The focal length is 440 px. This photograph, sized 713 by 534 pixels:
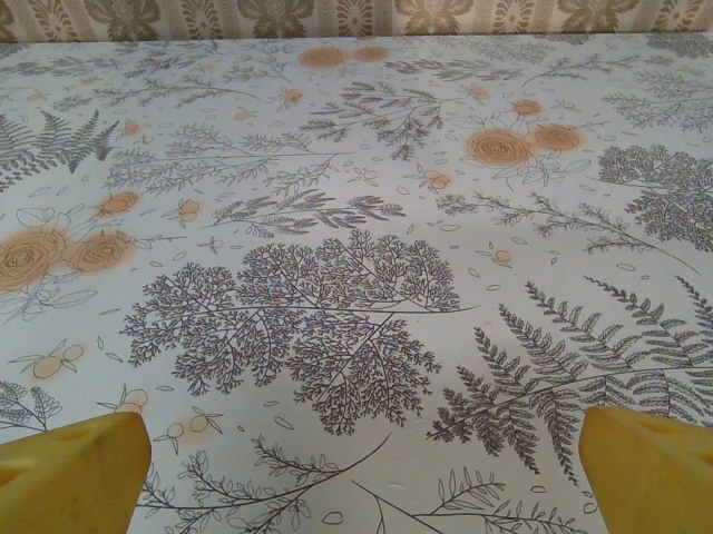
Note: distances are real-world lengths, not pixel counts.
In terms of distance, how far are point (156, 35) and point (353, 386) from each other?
40.6 centimetres

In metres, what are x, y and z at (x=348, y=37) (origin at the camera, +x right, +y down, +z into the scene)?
(-0.011, -0.209, 0.394)

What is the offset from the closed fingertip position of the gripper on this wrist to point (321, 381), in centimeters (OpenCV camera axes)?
(-1.7, 1.2, 8.6)

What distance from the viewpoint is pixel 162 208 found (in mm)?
251

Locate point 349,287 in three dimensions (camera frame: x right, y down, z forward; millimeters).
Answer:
(-5, 10, 210)

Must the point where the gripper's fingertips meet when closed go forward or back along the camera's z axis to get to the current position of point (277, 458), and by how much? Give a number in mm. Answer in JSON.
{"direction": "forward", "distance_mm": 67}

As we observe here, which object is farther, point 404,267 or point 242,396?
point 404,267

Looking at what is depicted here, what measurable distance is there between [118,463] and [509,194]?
0.228 meters

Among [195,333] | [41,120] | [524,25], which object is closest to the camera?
[195,333]

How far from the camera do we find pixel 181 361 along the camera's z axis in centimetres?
18.7

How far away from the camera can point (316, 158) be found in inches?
10.93

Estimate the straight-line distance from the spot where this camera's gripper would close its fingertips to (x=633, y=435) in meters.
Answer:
0.051

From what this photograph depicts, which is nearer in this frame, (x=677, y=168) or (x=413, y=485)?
(x=413, y=485)

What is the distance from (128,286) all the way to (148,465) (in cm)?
14.2

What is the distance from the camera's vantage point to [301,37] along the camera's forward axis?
40.8cm

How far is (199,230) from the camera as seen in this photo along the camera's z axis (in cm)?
23.9

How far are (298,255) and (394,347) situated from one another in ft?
0.236

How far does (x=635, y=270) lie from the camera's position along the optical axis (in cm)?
21.1

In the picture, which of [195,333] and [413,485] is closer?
[413,485]

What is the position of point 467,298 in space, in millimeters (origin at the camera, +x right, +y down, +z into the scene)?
(50, 15, 204)

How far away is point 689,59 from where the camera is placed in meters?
0.347

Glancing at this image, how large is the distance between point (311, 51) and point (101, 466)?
1.224 feet

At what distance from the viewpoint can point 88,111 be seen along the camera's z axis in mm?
325

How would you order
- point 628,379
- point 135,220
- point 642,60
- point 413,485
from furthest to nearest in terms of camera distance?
1. point 642,60
2. point 135,220
3. point 628,379
4. point 413,485

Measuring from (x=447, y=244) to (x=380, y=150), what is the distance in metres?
0.089

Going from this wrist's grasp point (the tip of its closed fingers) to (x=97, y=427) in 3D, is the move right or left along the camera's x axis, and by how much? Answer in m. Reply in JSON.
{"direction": "left", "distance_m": 0.051}

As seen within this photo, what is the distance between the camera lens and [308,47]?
15.11 inches
